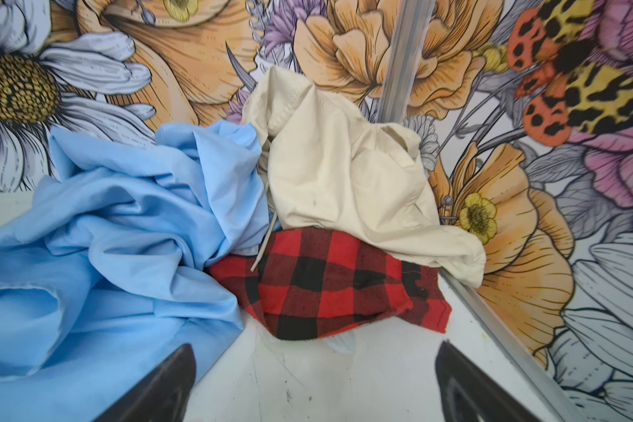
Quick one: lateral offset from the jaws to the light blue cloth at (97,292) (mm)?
It comes to 195 mm to the left.
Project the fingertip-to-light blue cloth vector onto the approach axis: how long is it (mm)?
About 106 mm along the axis.
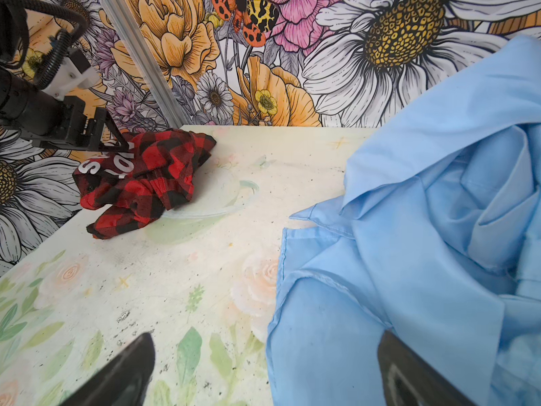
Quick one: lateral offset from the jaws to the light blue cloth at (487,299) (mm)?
It comes to 143 mm to the right.
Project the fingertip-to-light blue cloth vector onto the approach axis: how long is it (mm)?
About 43 mm along the axis.
